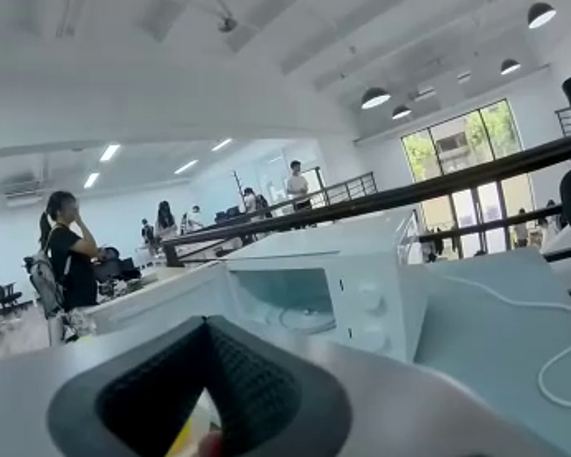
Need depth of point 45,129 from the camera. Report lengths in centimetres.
around 142.6 cm

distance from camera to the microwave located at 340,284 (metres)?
around 0.479 m

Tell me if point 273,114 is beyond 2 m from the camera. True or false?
true

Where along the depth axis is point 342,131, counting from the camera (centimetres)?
around 619.4 cm

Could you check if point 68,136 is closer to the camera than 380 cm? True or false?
true

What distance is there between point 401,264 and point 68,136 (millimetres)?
around 2592 mm

